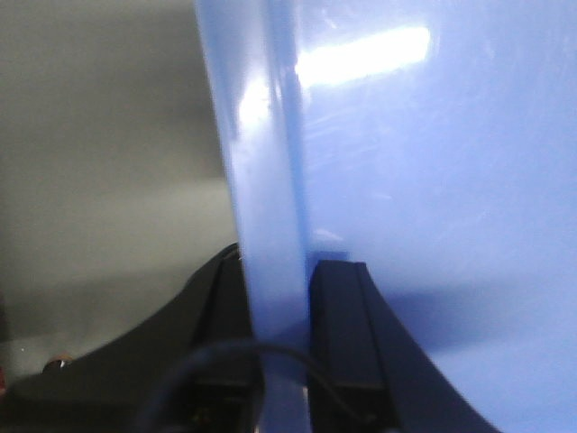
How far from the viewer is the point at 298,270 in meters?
0.09

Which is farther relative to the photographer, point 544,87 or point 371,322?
point 544,87

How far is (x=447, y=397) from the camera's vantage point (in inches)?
2.56

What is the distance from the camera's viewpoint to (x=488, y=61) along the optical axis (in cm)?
12.0

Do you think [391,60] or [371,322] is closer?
[371,322]

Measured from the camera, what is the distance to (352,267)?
0.11 metres

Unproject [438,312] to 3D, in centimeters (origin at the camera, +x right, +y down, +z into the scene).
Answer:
(5.0, 3.6, 13.9)

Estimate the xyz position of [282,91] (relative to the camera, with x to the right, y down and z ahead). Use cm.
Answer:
(0.1, -2.7, 11.3)

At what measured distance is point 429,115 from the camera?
0.12 m

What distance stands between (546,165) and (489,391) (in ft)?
0.26

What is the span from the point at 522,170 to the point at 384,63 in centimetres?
5.1

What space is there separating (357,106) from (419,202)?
0.108 feet

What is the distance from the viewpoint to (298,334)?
92 millimetres

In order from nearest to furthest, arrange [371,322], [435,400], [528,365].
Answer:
[435,400] → [371,322] → [528,365]

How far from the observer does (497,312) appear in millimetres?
141

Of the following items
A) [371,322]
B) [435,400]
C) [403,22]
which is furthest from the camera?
[403,22]

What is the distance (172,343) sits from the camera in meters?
0.07

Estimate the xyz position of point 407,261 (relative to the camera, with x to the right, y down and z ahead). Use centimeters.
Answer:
(3.9, 1.9, 13.2)

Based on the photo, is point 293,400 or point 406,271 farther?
point 406,271

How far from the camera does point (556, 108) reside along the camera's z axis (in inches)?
4.95

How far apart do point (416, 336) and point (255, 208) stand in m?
0.08

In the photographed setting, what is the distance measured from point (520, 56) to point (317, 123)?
0.187 feet

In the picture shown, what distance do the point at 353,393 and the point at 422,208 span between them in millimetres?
72
